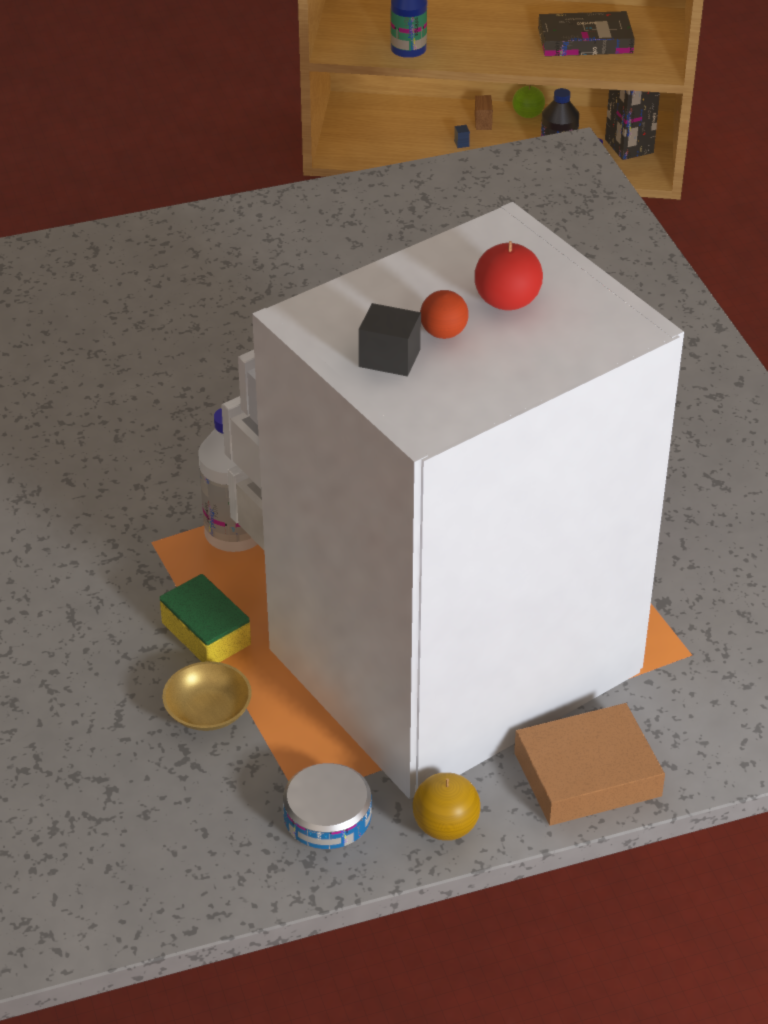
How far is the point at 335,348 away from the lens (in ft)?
6.24

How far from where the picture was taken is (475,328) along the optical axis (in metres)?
1.92

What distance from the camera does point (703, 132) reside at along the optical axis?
13.372 ft

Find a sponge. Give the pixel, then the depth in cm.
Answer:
(205, 620), 221.7 cm

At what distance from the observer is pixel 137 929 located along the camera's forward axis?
1.98 meters

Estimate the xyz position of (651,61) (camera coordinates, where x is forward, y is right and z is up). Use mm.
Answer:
(3810, 476, 802)

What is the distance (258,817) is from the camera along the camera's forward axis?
2.08m

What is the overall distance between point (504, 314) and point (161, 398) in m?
0.71

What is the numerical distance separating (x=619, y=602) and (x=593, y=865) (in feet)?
2.60

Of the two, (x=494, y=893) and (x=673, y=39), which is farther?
(x=673, y=39)

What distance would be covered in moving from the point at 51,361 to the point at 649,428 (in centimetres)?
90.2

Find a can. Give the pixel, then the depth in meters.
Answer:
(327, 806), 2.045 meters

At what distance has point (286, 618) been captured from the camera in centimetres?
216.9

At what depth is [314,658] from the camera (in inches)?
84.68

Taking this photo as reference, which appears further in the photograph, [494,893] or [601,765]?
[494,893]

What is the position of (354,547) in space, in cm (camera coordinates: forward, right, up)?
(196.2, -2.7, -3.3)

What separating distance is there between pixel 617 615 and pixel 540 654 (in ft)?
0.32

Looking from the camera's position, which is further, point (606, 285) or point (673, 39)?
point (673, 39)

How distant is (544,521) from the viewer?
76.89 inches
